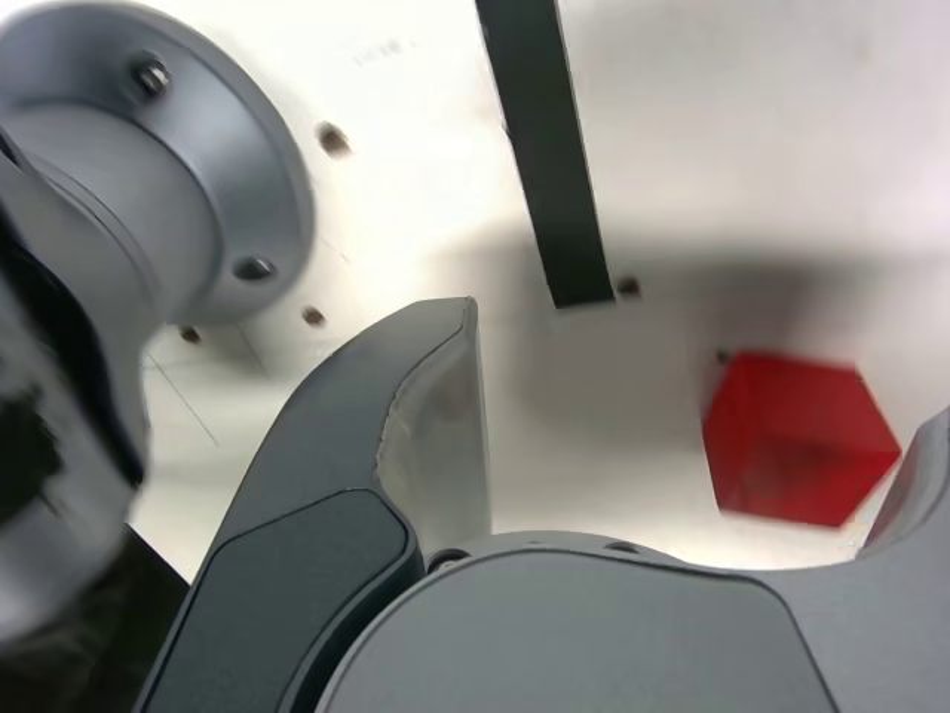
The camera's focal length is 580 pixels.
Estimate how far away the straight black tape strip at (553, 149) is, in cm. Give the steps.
Actual size ≈ 1.9 cm
Edges: (515, 157), (582, 143)
Size in the image = √((582 − 515)² + (157 − 143)²) = 68 px
Depth = focal length × actual size / size in the image = 580 × 1.9 / 68 = 16.2 cm
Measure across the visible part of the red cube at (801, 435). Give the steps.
Actual size ≈ 5.3 cm
Edges: (786, 520), (815, 361)
Size in the image = √((815 − 786)² + (520 − 361)²) = 162 px
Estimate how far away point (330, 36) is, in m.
0.156
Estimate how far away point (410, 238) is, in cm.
19.1
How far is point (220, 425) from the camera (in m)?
0.271
